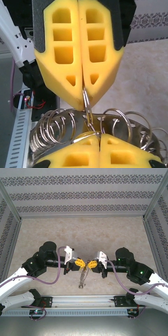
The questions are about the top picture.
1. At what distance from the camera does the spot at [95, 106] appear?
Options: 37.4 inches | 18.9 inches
18.9 inches
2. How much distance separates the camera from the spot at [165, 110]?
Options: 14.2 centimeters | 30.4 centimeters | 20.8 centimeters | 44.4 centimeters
44.4 centimeters
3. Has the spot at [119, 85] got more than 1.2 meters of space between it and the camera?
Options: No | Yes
No
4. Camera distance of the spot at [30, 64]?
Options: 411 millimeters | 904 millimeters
411 millimeters
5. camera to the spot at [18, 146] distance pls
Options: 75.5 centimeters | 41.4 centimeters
41.4 centimeters
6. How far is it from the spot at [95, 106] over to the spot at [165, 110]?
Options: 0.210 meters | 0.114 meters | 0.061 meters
0.210 meters
